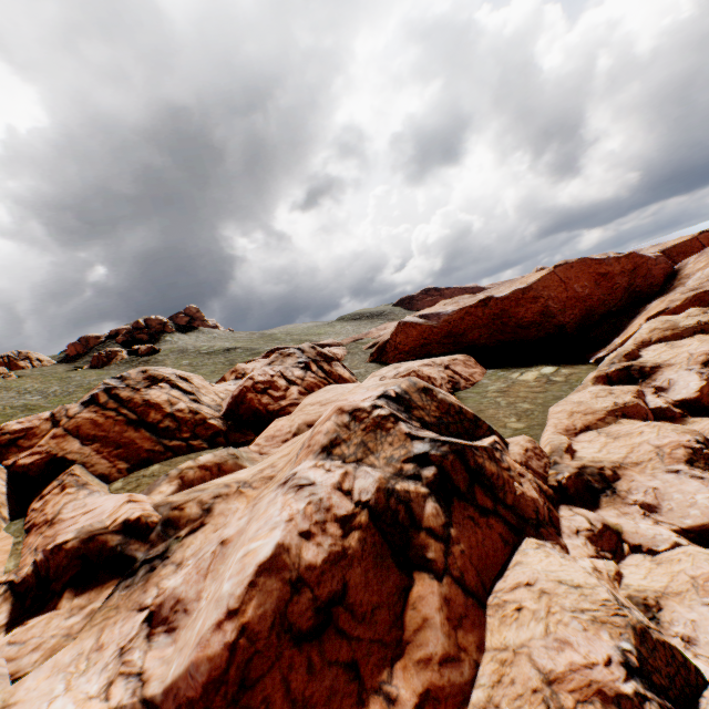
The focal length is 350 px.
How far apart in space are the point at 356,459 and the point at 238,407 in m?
20.8

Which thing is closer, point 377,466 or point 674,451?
point 377,466

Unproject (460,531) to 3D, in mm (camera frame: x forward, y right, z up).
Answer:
(10648, 3178, -5308)

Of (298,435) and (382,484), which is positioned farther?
(298,435)

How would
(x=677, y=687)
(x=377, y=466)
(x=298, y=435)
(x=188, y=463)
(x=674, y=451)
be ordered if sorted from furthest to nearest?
(x=298, y=435), (x=188, y=463), (x=674, y=451), (x=377, y=466), (x=677, y=687)

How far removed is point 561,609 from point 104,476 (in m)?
27.8

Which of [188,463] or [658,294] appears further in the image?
[658,294]

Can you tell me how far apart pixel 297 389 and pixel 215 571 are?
864 inches

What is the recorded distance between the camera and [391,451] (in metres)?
12.7

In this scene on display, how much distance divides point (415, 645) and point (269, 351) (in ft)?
172

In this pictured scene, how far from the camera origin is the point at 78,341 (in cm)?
7681

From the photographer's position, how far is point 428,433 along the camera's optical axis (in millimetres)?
13695

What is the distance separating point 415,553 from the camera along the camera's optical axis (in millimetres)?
9906

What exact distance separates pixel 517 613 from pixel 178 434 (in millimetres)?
26635

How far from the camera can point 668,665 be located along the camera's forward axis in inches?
292

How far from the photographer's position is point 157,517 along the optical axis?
15.8m

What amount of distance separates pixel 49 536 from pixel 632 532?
2633 cm

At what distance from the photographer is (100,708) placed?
8.65 m

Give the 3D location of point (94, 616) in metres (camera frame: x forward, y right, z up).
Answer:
(12.84, -9.41, -9.49)

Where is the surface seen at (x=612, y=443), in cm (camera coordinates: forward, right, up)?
(1716, 1247, -432)

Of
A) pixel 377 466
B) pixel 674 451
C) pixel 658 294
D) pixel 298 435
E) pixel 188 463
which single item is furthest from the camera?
pixel 658 294

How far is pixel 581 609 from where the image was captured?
317 inches

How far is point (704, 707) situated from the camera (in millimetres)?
7074
